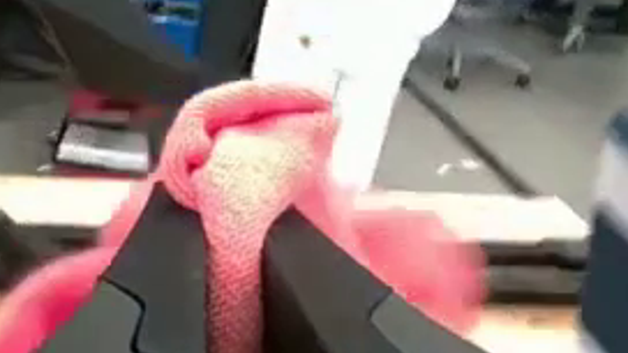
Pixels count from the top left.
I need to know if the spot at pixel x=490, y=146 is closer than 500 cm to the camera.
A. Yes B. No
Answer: A
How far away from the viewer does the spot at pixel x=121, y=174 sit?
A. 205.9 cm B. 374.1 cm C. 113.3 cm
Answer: A
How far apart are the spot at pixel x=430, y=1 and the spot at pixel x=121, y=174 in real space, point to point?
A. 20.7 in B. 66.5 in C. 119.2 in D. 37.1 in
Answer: D
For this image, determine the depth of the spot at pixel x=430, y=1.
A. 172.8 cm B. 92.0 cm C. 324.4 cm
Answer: A
